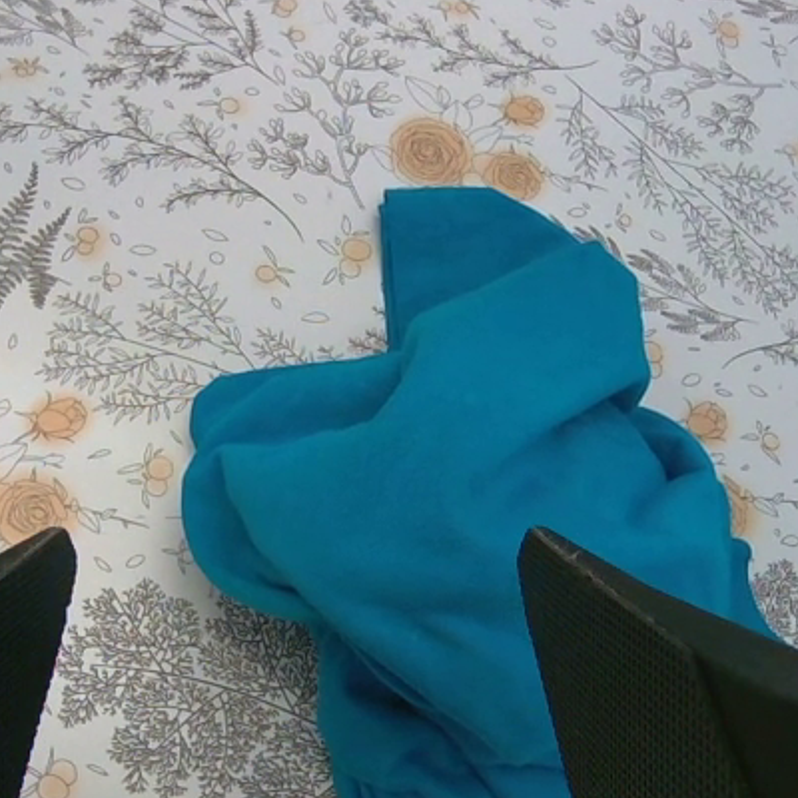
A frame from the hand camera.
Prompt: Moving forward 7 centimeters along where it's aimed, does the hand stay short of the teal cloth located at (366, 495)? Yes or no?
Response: no

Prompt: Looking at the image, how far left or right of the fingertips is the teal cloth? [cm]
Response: 1.8 centimeters to the right

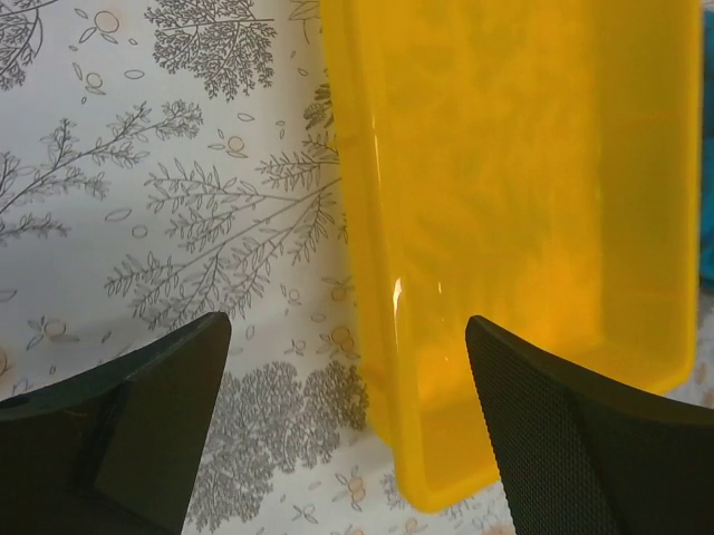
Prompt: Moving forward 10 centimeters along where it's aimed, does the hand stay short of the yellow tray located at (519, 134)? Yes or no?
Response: yes

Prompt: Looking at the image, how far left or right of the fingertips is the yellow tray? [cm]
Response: 11.5 centimeters to the right

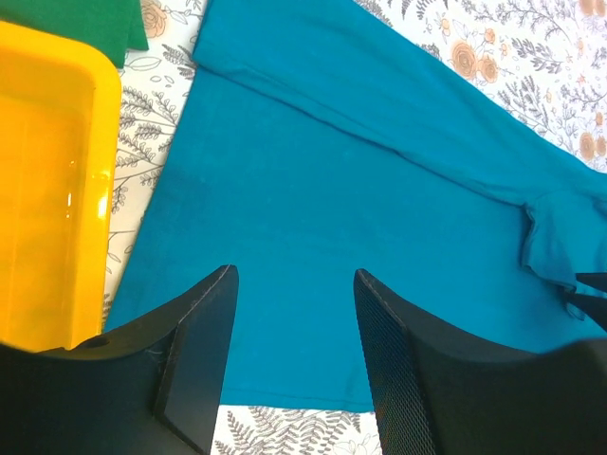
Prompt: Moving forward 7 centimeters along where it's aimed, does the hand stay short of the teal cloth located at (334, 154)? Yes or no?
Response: yes

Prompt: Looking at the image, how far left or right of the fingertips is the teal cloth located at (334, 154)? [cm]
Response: 3.2 centimeters to the right

